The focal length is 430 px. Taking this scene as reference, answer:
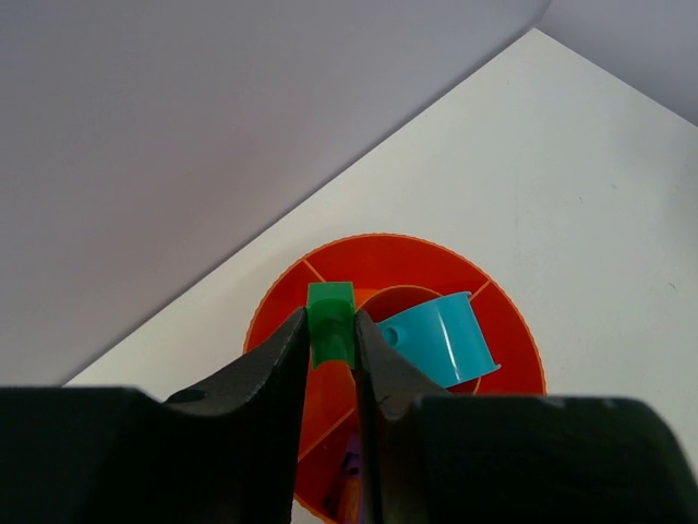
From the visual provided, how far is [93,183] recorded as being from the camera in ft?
0.593

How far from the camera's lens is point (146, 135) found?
0.187 m

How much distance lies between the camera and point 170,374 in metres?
0.271

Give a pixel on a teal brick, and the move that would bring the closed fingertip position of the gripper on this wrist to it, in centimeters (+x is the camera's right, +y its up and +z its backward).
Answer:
(442, 340), offset (4.1, -1.0, -0.7)

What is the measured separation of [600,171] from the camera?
45.9cm

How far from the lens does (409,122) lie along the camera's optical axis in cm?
43.9

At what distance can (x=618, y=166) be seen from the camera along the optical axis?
1.546 feet

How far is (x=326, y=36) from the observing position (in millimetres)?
240

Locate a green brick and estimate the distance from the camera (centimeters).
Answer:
(329, 298), 14.0 centimeters

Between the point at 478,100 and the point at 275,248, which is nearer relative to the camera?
the point at 275,248

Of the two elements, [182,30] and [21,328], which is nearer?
[182,30]

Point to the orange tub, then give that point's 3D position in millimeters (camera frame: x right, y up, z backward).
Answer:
[513,329], at (90, -35, -232)

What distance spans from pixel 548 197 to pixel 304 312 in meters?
0.366

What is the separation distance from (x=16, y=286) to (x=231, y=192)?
0.126m

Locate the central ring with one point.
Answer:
[406,293]

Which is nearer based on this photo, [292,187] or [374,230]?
[292,187]

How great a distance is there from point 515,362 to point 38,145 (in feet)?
0.780

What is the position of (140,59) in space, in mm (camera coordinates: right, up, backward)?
(-78, 77, -158)

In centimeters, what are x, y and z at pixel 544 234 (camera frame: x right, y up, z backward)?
(18.5, 2.9, -39.7)

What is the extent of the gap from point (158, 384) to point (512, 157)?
0.388m

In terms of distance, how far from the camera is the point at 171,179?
219 millimetres
